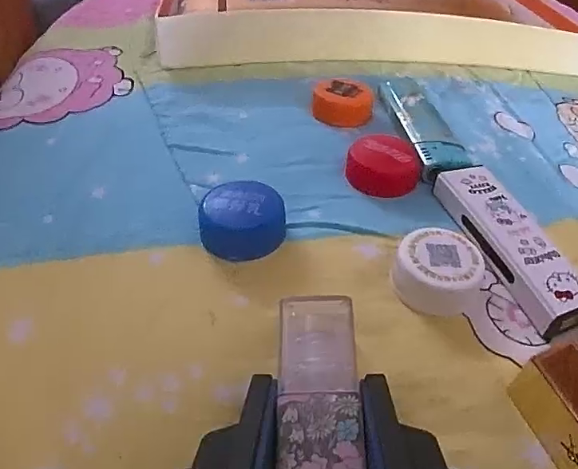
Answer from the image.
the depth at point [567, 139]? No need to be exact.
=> 23 cm
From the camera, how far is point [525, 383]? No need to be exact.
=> 12 cm
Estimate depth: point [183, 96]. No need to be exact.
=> 24 cm
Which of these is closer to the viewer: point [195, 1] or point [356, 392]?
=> point [356, 392]
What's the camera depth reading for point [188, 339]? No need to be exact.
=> 14 cm
